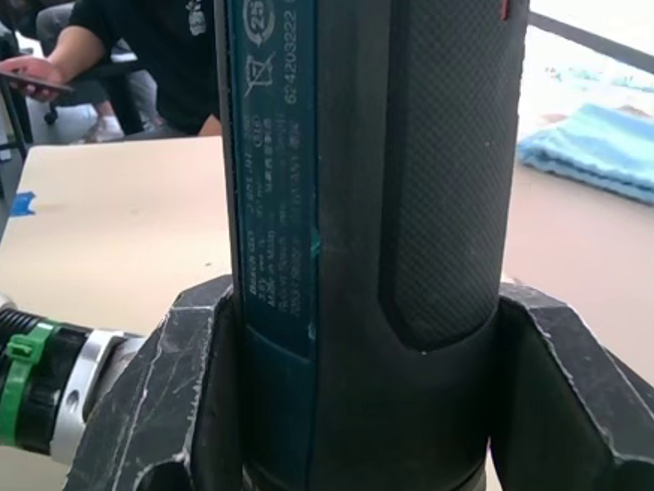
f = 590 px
Checking: how far is the point at 389,373 from my camera right now?
Answer:
0.071 m
what is distance of the point at 39,391 to the camera
Answer:
0.232 m
Tell me the distance between the camera and the point at 318,357.
Answer:
0.071 m
Pick the nearer of the point at 307,421 and the point at 630,90.
Answer:
the point at 307,421
Distance of the point at 307,421 relative to the point at 389,373?
Answer:
0.013 m
ok so the point at 503,325 and the point at 576,42, which one is further away from the camera in this shot
Answer:
the point at 576,42
